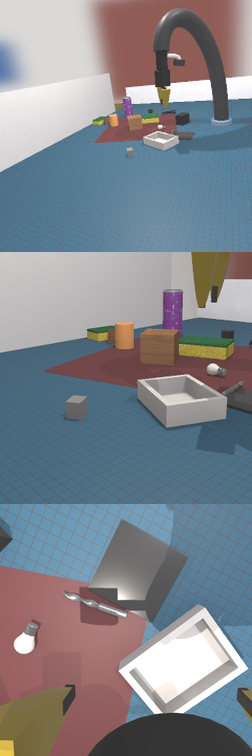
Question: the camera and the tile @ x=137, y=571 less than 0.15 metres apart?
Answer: No.

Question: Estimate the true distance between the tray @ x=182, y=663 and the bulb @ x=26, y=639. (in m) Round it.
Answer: 0.18

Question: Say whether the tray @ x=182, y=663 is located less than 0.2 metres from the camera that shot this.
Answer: No.

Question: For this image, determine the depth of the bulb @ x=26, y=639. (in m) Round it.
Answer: 0.28

